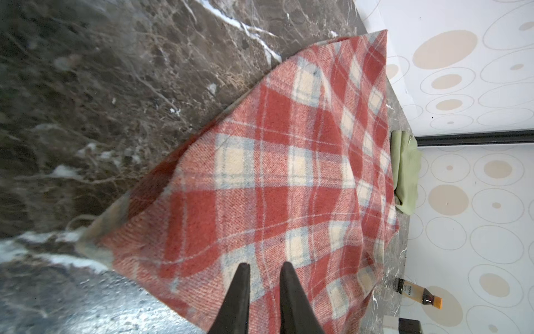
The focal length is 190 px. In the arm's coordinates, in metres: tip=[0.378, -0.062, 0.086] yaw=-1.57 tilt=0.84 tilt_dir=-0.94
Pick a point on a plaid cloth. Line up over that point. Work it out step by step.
Plaid cloth: pixel (275, 190)
Going straight down, the gripper lands at: (206, 238)
Offset right in the picture ≈ 0.077 m
Offset up in the picture ≈ 0.026 m
Picture right, in the arm's axes = (cos(yaw), sin(yaw)) = (cos(-1.57), sin(-1.57)) = (0.001, -1.000)
Picture up, in the arm's axes = (-sin(yaw), cos(yaw)) = (1.000, 0.001)
Move = offset right × picture right + offset up × picture up = 0.077 × (0.001, -1.000) + 0.026 × (1.000, 0.001) = (0.026, -0.077) m
Goal = tip + move = (0.378, -0.062) + (0.026, -0.077) = (0.404, -0.139) m
Length of the move = √(0.026² + (-0.077)²) = 0.081 m
Lined up before the move (within 0.02 m)? 0.081 ≥ 0.02, so no
